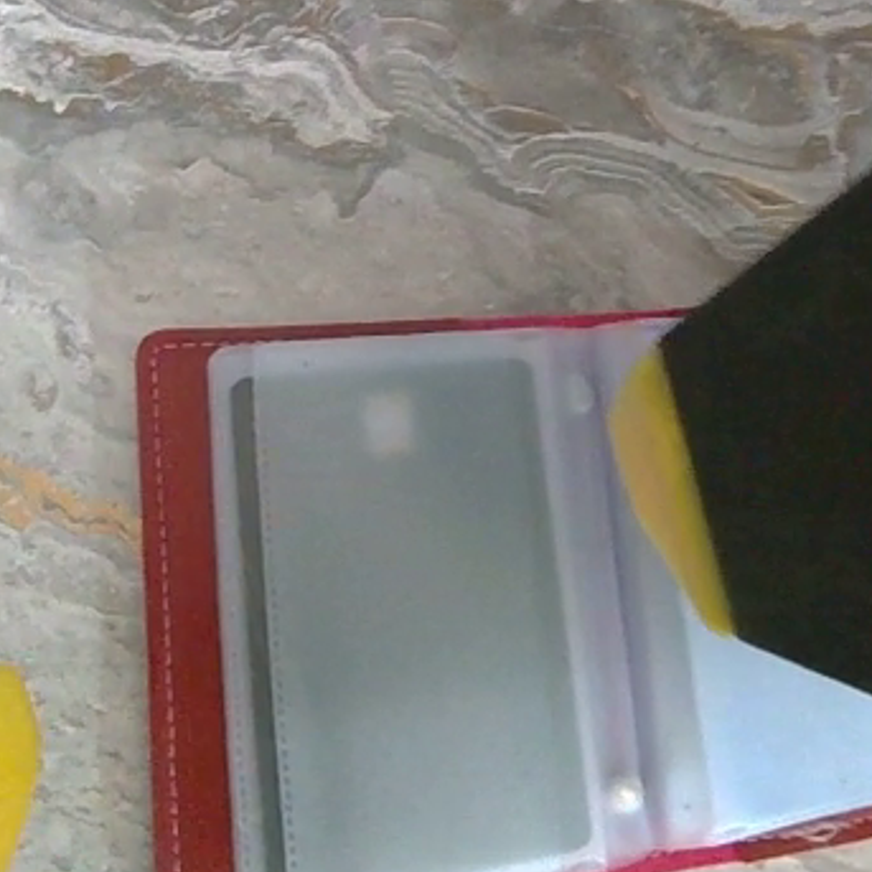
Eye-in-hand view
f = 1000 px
I need to move sideways to line up with the card holder @ x=186, y=624, and the move is 0.06 meters left.
For the fingertips to be even with the card holder @ x=186, y=624, the arm must advance 0.06 meters.
